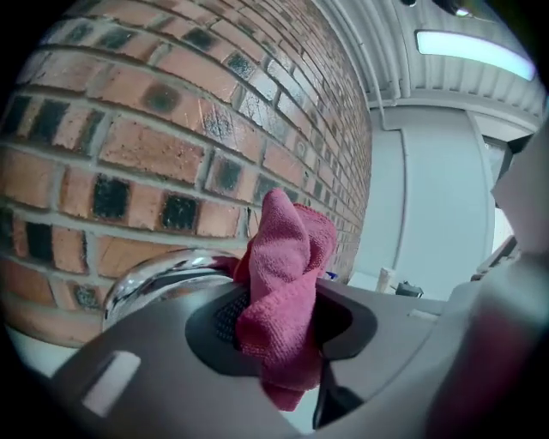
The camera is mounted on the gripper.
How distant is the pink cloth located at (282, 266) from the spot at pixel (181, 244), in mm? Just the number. 131
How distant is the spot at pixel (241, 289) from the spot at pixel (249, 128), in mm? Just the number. 204
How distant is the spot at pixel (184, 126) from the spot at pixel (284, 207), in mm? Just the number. 146
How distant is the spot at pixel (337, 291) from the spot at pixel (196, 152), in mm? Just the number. 191
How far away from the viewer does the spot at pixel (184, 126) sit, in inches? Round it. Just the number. 4
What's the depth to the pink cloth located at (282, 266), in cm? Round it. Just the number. 8
